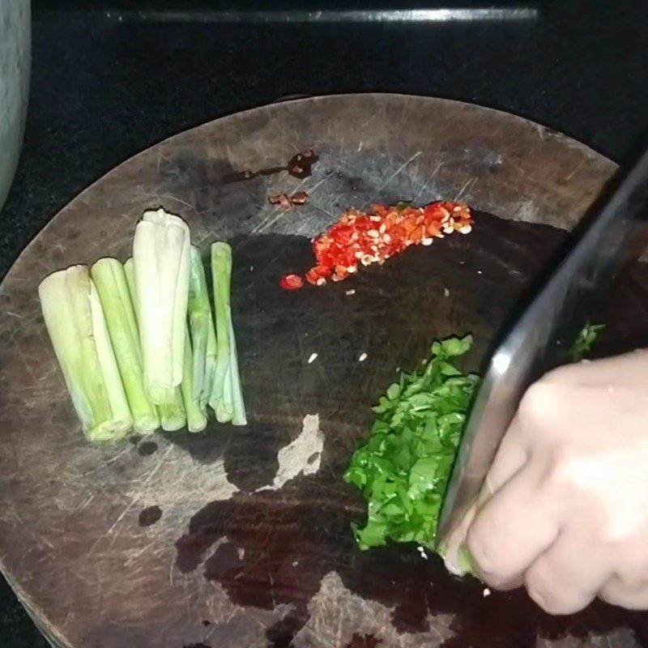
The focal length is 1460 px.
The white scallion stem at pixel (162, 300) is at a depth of 67 cm.
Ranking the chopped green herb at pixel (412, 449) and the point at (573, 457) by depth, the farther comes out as the chopped green herb at pixel (412, 449).
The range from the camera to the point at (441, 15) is 94 cm.
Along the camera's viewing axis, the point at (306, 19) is 94 cm out.
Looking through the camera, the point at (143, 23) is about 94 cm away.
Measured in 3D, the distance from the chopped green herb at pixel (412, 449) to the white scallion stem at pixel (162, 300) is 14 cm.
